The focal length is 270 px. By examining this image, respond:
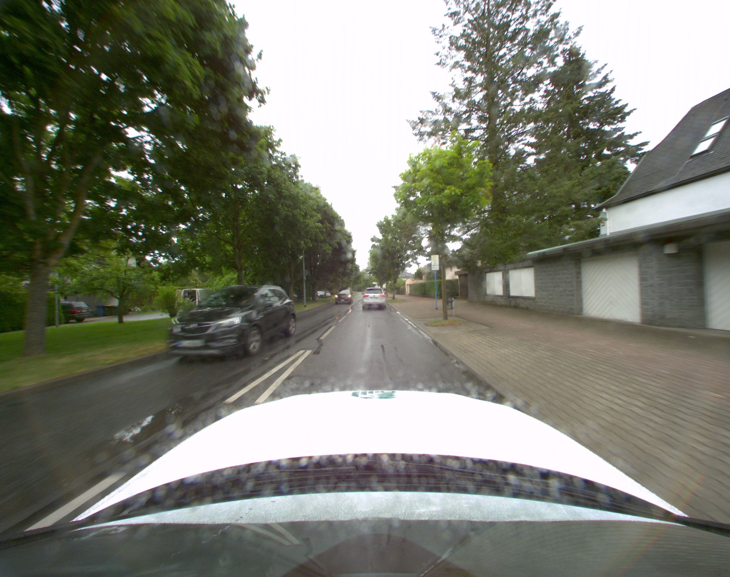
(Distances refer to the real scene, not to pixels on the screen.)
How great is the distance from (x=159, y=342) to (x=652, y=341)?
11.9 meters

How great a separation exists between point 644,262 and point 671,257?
536mm

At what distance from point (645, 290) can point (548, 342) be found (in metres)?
3.59

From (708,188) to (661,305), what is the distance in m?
8.48

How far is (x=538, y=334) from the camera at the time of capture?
723 cm

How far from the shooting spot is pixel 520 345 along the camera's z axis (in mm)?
6367

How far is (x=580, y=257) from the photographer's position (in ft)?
32.5

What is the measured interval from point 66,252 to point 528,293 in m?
16.6

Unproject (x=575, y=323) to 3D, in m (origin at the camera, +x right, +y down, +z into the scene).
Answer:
(6.30, 1.09, 8.36)

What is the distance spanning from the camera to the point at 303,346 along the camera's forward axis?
7127 mm

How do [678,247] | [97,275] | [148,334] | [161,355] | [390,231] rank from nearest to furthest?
[161,355] → [678,247] → [148,334] → [97,275] → [390,231]

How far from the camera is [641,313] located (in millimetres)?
7546

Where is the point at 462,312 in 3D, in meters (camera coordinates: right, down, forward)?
(4.70, 1.28, 13.99)

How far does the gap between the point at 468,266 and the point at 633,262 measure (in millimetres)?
10408

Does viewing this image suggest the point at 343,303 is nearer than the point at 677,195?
No

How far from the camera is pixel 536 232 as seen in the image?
16.2m

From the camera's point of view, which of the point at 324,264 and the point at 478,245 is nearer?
the point at 478,245

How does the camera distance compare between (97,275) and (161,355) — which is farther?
(97,275)

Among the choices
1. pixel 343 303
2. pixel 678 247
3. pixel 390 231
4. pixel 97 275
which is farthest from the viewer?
pixel 390 231

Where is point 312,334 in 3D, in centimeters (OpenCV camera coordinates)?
(-188, 153, 894)

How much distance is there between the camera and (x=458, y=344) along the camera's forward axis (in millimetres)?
7028

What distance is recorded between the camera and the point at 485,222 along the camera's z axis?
62.9ft

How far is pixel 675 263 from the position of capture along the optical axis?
6.90m
